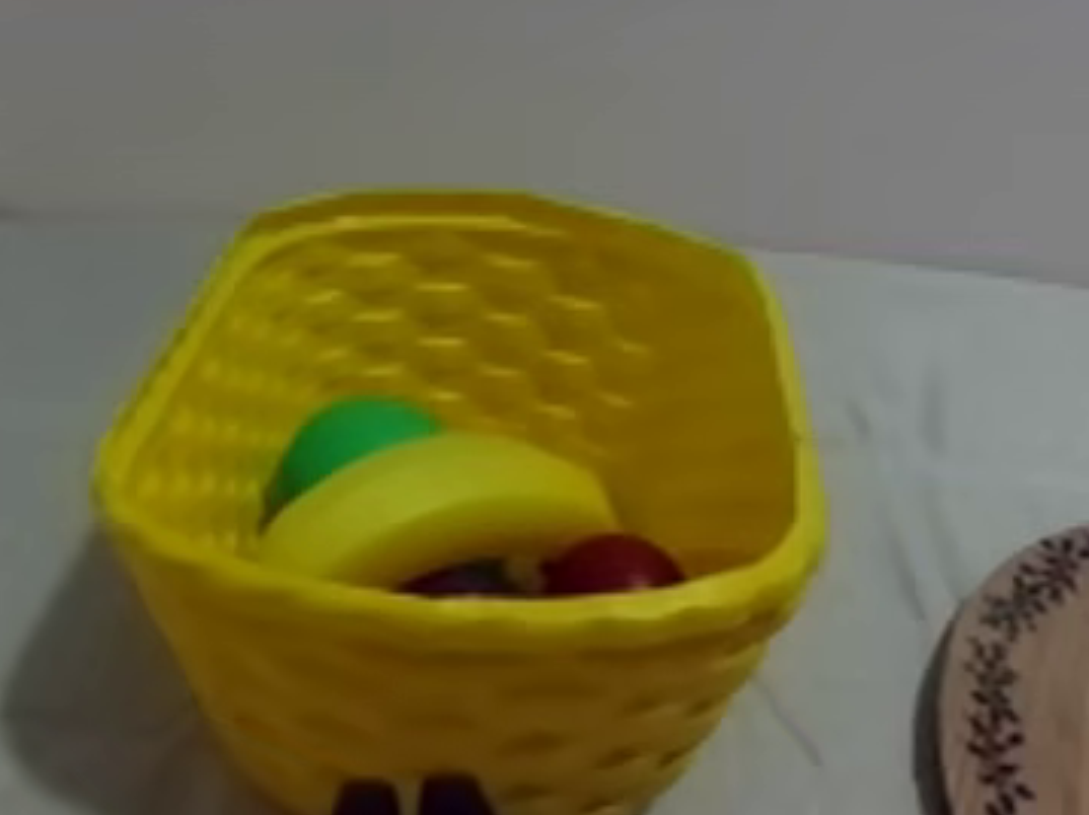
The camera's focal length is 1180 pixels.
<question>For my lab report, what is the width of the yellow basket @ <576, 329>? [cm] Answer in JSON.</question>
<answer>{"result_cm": 17.5}</answer>
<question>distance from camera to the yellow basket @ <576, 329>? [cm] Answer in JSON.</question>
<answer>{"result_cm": 43.1}</answer>
